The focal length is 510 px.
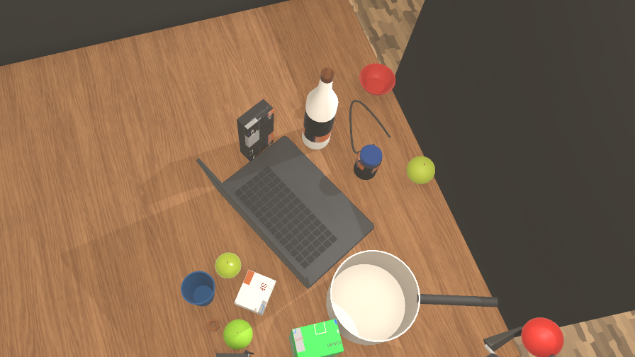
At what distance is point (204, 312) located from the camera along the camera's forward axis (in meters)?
1.189

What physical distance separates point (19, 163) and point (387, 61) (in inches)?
72.95

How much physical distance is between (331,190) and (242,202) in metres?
0.230

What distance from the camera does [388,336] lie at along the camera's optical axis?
3.938 ft

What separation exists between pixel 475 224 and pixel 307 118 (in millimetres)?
1022

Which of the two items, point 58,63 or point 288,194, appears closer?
point 288,194

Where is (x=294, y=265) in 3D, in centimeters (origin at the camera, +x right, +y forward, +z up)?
(-4.6, 102.7, -17.6)

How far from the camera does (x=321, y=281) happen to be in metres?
1.240

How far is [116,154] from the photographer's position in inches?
52.00

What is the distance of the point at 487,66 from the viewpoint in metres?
1.610

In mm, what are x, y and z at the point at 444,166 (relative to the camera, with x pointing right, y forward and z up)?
(520, 2091, 48)

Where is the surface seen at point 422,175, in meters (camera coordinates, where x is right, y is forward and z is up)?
(0.267, 1.309, 0.008)

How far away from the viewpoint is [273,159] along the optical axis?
1.341 metres

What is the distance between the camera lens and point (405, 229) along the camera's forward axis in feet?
4.300

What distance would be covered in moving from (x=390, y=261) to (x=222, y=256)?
0.391 metres

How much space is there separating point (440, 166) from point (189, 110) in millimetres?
1139

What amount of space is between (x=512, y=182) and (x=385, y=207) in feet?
1.881

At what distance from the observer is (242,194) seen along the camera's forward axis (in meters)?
1.296

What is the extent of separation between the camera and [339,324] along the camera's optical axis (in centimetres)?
111.0

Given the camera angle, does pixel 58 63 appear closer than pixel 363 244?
No
